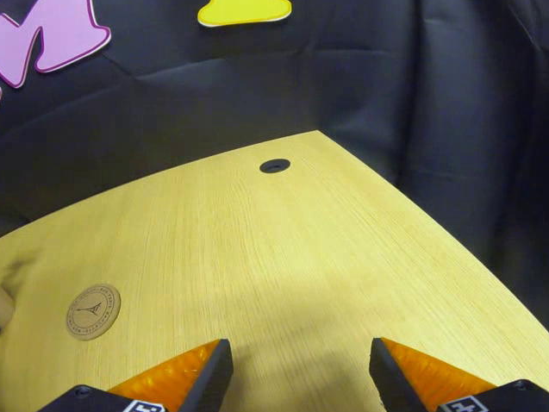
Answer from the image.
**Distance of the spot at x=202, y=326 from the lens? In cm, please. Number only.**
23

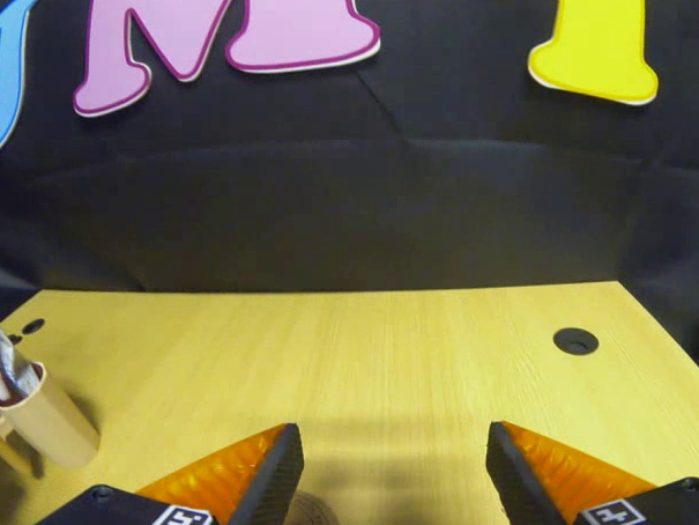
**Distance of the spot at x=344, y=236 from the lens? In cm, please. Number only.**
45

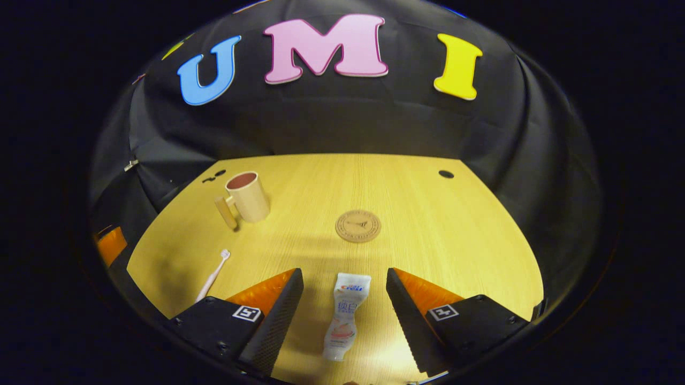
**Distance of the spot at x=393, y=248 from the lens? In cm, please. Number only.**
29

